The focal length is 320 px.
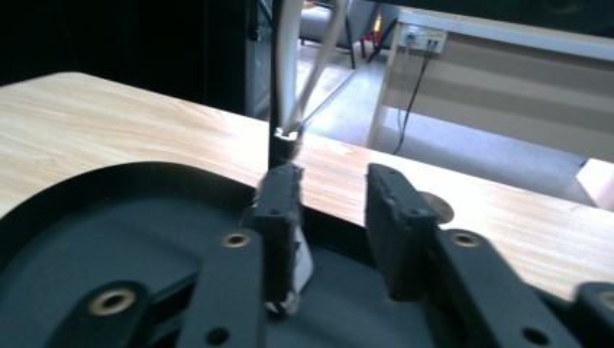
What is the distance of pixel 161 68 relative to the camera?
1.370 meters

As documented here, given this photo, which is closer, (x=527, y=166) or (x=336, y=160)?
(x=336, y=160)

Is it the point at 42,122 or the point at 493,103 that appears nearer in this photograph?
the point at 42,122

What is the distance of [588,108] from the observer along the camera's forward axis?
44.33 inches

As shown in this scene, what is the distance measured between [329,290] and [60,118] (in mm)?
366

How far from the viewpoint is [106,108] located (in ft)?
1.299

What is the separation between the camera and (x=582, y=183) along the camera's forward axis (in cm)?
170.8

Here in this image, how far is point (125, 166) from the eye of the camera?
249 millimetres

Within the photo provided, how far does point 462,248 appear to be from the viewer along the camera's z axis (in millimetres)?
65

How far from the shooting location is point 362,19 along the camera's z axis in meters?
3.059

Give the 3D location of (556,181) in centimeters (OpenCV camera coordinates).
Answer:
(136.1, 4.6, 169.6)

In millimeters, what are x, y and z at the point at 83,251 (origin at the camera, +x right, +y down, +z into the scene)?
(-155, 54, 216)

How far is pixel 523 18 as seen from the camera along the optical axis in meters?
0.106

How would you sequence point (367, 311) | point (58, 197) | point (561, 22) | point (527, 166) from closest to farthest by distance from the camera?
point (561, 22) < point (367, 311) < point (58, 197) < point (527, 166)

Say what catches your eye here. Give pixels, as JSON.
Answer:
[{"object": "fob", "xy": [303, 264]}]

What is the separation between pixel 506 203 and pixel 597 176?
6.001 ft

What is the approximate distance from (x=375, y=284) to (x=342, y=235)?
40mm

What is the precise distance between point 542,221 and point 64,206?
420mm
